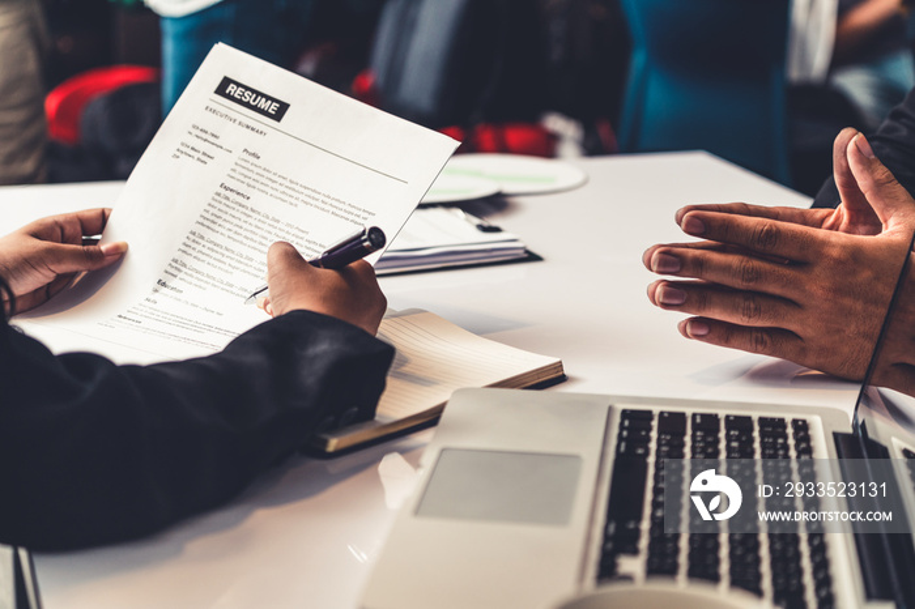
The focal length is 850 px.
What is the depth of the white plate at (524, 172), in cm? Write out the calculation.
Edges: (444, 169), (587, 180)
True size ≈ 23.3 cm
Size in the image = √((587 − 444)² + (180 − 169)²) = 143 px
Distance = focal length × true size / size in the image = 850 × 23.3 / 143 = 138.5 cm
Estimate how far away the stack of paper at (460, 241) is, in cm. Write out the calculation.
Edges: (375, 265), (526, 247)
True size ≈ 17.6 cm
Size in the image = √((526 − 375)² + (265 − 247)²) = 152 px
Distance = focal length × true size / size in the image = 850 × 17.6 / 152 = 98.4 cm
